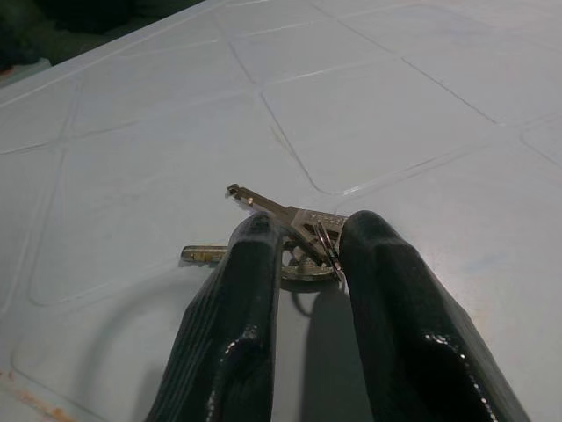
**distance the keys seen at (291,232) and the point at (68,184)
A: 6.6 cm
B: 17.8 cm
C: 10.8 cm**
C

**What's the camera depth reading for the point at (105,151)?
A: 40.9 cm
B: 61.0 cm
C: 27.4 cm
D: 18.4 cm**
D

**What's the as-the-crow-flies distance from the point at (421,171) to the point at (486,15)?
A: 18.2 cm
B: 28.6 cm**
B

